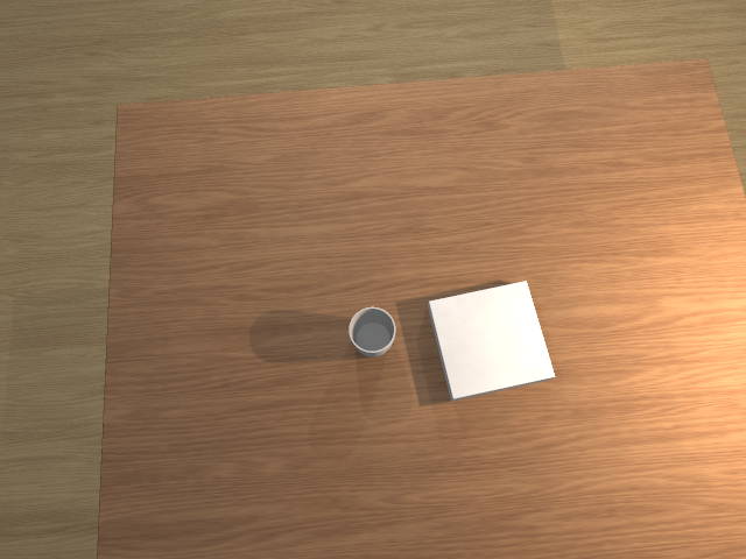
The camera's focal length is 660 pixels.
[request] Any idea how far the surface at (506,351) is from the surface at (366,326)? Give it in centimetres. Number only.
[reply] 23.6
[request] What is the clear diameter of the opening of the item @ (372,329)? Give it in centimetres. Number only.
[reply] 6.9
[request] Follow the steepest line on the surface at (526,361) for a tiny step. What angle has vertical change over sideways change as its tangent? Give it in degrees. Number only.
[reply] 0
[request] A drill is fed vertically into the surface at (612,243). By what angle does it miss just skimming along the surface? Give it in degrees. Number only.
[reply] 90
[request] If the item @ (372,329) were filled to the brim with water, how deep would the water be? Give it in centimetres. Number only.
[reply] 6.8
